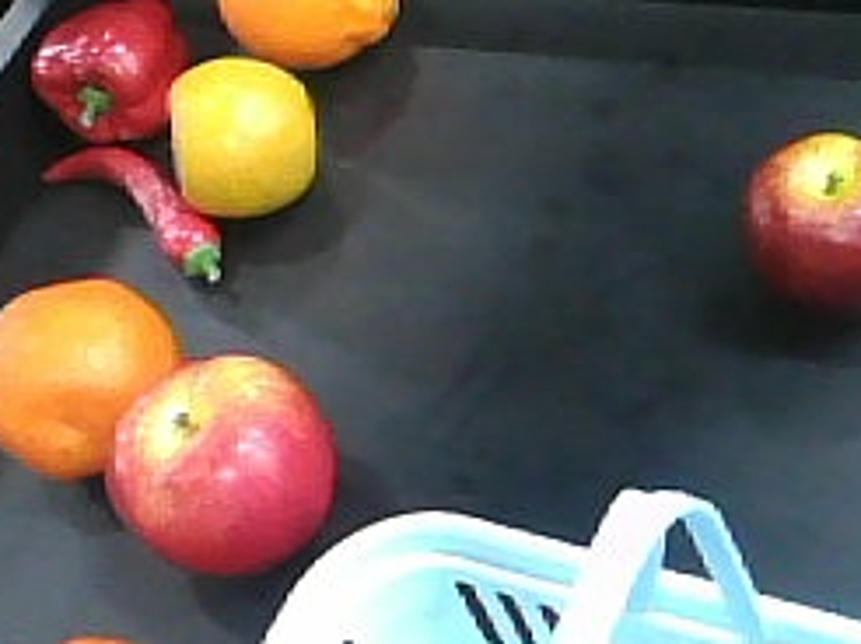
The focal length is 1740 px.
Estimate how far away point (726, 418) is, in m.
0.763
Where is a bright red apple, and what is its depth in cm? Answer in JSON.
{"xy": [225, 467], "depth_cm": 72.2}
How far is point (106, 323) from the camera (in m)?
0.797
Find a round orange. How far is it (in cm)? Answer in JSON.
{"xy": [68, 376], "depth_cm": 78.3}
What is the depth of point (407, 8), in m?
0.983
